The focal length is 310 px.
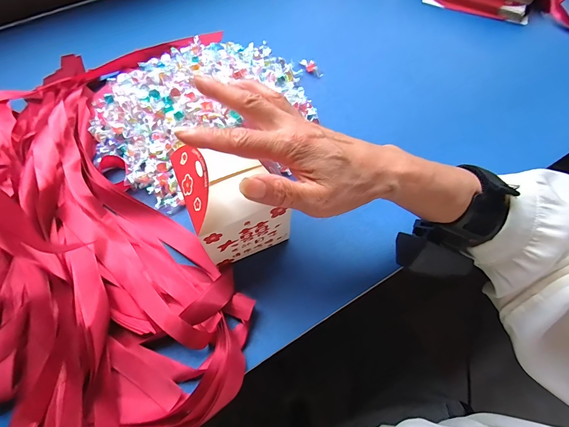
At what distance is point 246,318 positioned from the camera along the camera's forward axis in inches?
10.76

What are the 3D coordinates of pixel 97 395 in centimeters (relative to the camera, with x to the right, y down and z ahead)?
(-15.1, 14.6, 25.1)

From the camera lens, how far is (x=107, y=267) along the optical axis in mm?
295

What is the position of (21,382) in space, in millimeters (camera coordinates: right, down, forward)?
(-214, 138, 254)

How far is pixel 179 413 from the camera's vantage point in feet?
0.79

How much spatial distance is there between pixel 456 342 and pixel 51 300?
2.158ft

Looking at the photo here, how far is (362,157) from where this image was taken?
0.21 m

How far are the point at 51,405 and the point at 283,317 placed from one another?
0.648ft

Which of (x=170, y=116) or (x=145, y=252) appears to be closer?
(x=145, y=252)

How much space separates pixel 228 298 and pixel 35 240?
0.15m

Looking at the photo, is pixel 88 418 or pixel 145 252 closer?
pixel 88 418

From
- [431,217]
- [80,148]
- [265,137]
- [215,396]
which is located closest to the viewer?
[265,137]

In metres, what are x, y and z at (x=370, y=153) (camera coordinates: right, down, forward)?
(0.061, -0.043, 0.221)

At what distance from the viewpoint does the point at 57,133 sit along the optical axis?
34.8 cm

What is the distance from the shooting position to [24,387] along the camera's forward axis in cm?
25.3

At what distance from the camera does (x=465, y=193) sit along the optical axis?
0.24m

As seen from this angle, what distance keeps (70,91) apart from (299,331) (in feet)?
1.29

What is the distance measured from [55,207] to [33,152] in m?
0.06

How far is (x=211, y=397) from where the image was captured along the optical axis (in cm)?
23.6

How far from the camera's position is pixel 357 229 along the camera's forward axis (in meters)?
0.33

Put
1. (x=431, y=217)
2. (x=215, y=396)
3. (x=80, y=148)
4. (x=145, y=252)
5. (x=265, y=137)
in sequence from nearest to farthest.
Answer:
(x=265, y=137) < (x=215, y=396) < (x=431, y=217) < (x=145, y=252) < (x=80, y=148)

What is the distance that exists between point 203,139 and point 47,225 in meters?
0.22

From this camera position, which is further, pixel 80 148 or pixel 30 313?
pixel 80 148
